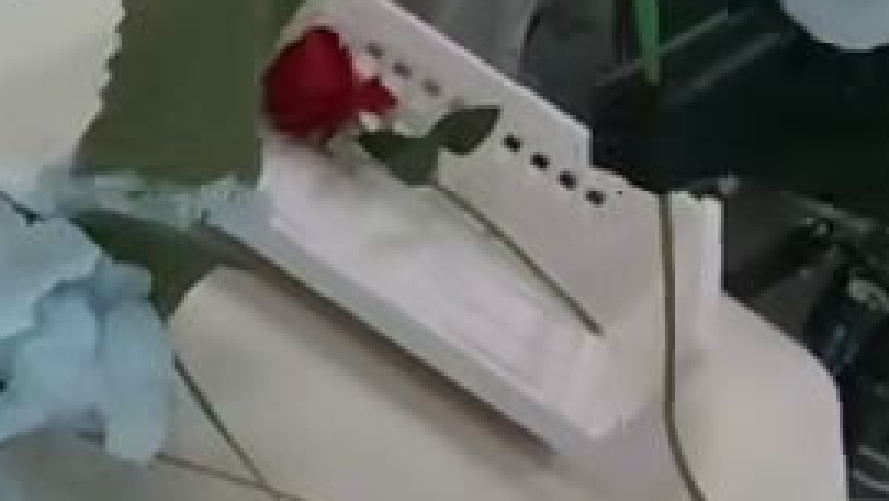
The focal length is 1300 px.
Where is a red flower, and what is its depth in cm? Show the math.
Location: (317, 80)
Edges: (280, 133), (355, 63)
Span in pixels = sqrt((355 - 280)^2 + (133 - 63)^2) = 103 px
Physical span: about 7.4 cm
Distance = focal length * physical span / span in pixels = 1300 * 7.4 / 103 = 93.4 cm
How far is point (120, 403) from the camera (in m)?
0.498
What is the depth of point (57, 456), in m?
0.584
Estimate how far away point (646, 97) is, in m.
0.275
